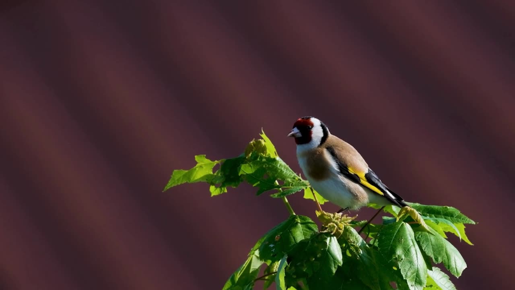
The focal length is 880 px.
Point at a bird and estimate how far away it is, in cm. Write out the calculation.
Location: (338, 168)
Opposite edges: (292, 129), (402, 207)
Apparent span = √((402 - 292)² + (207 - 129)²) = 135 px
Real span ≈ 11.0 cm
Distance from the camera = focal length · real span / apparent span = 880 · 11.0 / 135 = 71.7 cm
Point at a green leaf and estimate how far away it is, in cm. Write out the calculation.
Location: (441, 213)
Opposite edges: (406, 203), (474, 222)
Apparent span = √((474 - 406)² + (222 - 203)²) = 71 px
Real span ≈ 4.8 cm
Distance from the camera = focal length · real span / apparent span = 880 · 4.8 / 71 = 59.5 cm
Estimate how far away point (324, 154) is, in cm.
72.7
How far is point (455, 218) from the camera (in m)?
0.583
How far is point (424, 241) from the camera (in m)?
0.567
